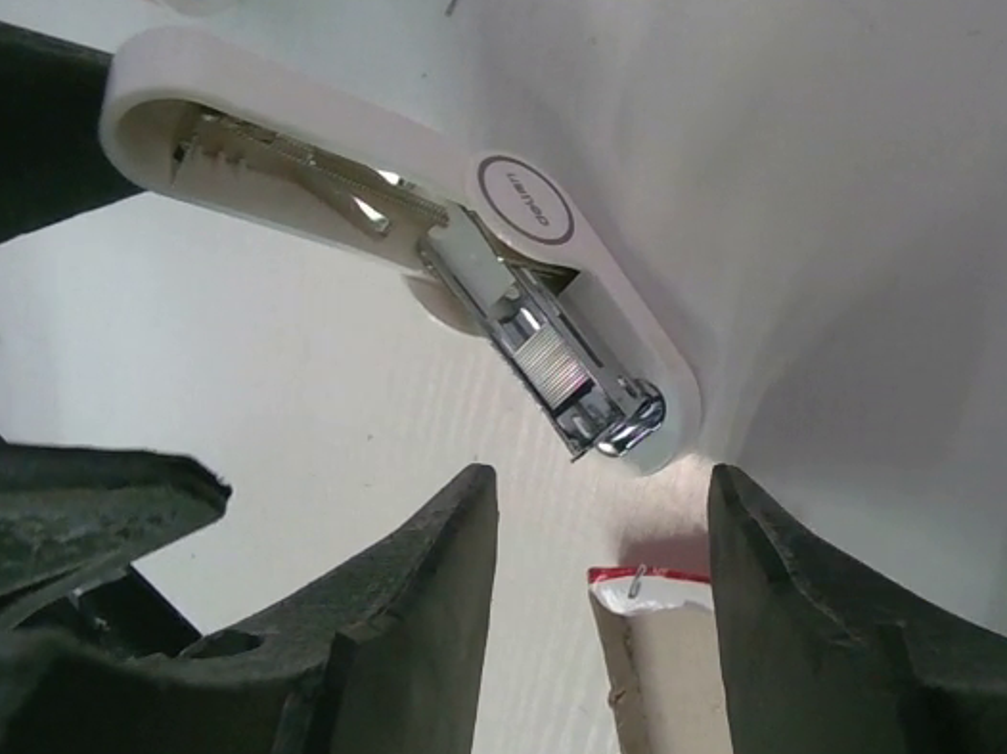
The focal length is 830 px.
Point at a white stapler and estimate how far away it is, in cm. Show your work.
Position in the image: (236, 136)
Endpoints: (126, 42), (700, 403)
Apparent size = √((700 − 126)² + (403 − 42)²) = 678 px
Real size ≈ 10.8 cm
Distance from the camera = focal length × real size ÷ apparent size = 830 × 10.8 ÷ 678 = 13.2 cm
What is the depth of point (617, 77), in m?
0.150
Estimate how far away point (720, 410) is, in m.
0.153
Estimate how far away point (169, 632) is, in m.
0.312
